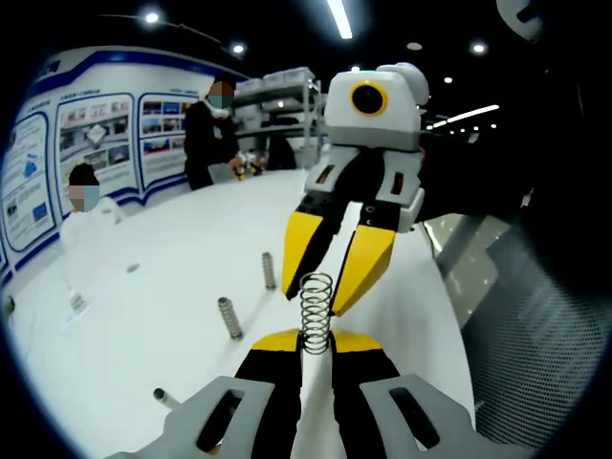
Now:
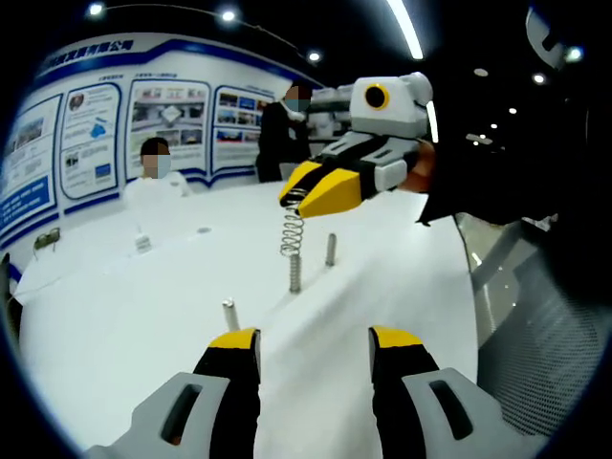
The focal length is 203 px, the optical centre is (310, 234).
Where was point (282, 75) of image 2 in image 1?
[204, 72]
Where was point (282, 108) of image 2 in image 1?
[205, 107]
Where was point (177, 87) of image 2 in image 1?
[100, 103]
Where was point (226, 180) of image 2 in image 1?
[158, 194]
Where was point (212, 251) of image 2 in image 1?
[143, 297]
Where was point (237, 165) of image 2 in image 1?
[168, 176]
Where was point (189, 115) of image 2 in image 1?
[114, 131]
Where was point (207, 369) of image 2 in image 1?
on the gripper
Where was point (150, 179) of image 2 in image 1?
[81, 213]
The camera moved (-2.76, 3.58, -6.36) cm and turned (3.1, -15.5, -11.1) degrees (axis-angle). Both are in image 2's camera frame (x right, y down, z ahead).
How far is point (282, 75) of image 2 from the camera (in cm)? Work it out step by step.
Match in image 1: (204, 72)
Lens distortion: too large to triangulate
Depth ≈ 233.5 cm
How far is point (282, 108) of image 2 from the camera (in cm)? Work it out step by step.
Match in image 1: (205, 107)
Lens distortion: too large to triangulate
Depth ≈ 134.7 cm
